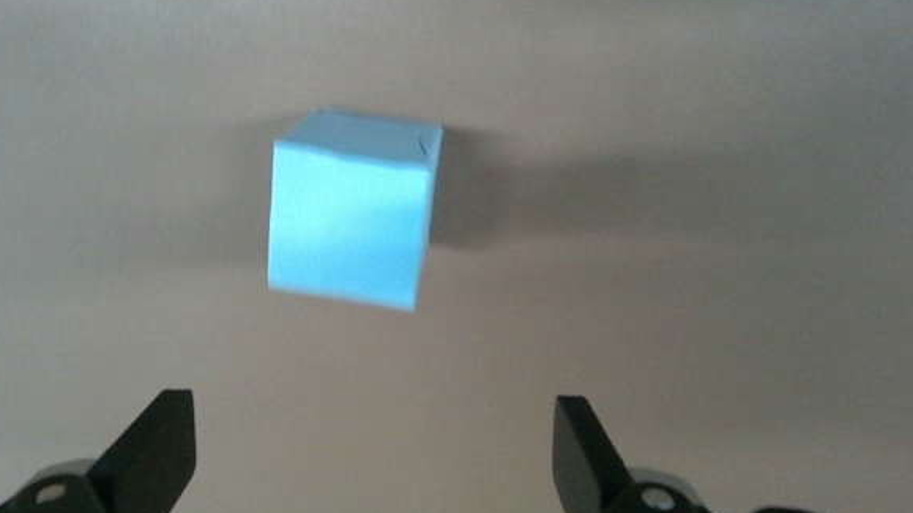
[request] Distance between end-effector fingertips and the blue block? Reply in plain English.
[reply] It measures 8 cm.
